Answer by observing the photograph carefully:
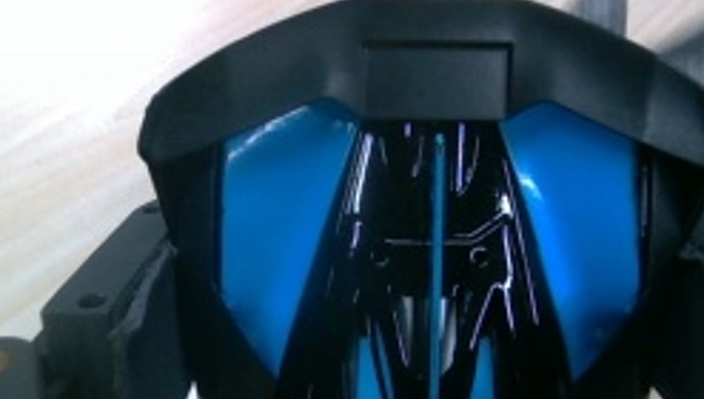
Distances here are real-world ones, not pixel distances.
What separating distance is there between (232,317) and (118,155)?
0.195 m

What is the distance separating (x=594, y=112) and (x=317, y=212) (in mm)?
32

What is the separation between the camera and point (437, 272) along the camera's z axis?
0.072 meters

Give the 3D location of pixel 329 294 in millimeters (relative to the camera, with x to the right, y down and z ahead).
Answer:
(-3, 11, 73)

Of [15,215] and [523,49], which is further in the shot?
[15,215]

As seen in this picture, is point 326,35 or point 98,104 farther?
point 98,104

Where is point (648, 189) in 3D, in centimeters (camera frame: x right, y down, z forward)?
(3.3, -0.1, 6.9)

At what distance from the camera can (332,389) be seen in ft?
0.245

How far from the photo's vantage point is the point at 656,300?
7.4 centimetres

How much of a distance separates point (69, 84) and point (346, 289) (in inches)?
9.21

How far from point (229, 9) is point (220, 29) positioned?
0.014m

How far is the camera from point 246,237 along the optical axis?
0.239 ft

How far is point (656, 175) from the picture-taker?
0.226 ft

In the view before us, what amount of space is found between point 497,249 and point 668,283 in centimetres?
2.2

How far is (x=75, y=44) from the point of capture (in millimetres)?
275

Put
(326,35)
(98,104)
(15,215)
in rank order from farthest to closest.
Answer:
(98,104) > (15,215) > (326,35)

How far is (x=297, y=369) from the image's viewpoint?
7.4cm

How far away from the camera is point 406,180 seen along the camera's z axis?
0.071m

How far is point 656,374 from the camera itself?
0.263ft

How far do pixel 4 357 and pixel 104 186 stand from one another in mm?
190

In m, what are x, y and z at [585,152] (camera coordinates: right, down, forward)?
(0.026, -0.005, 0.069)

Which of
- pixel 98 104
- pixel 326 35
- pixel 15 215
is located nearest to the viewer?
pixel 326 35

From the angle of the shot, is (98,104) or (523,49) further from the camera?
(98,104)
